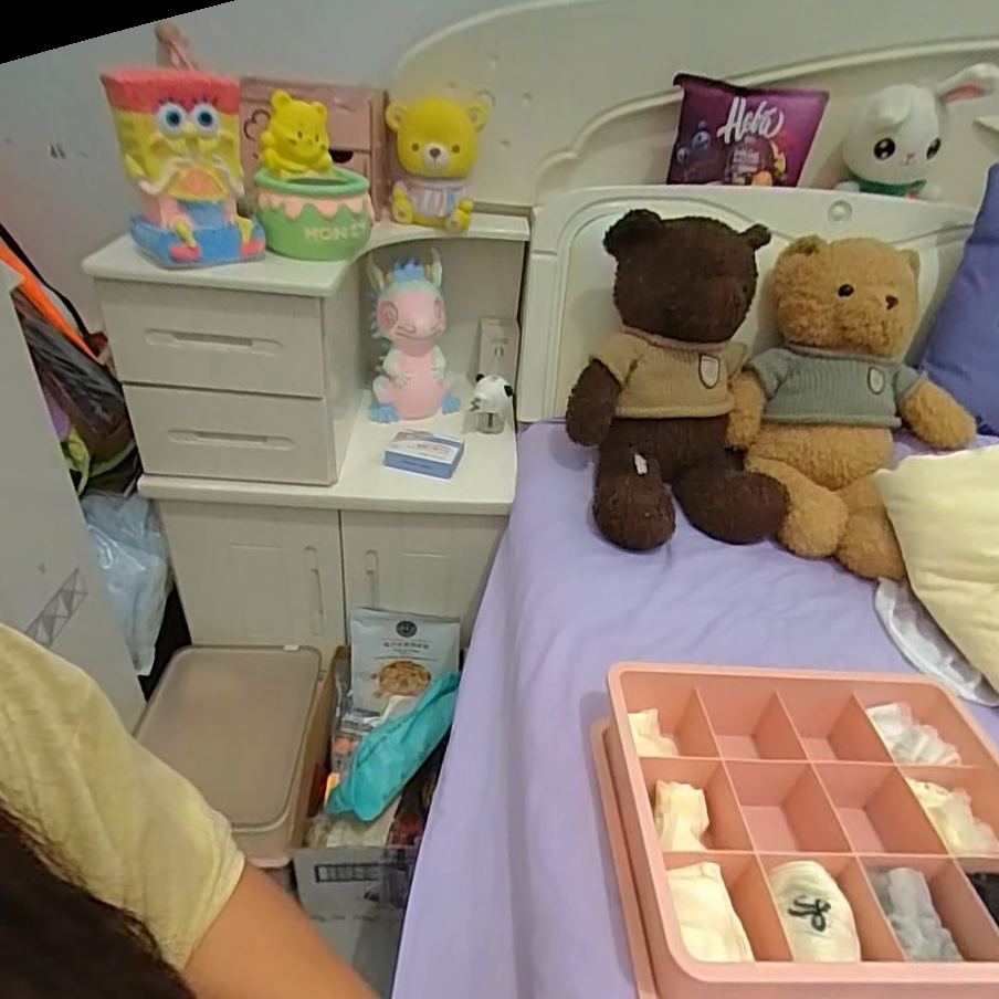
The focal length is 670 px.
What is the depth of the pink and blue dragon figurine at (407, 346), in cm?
102.8
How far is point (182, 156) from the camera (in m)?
0.660
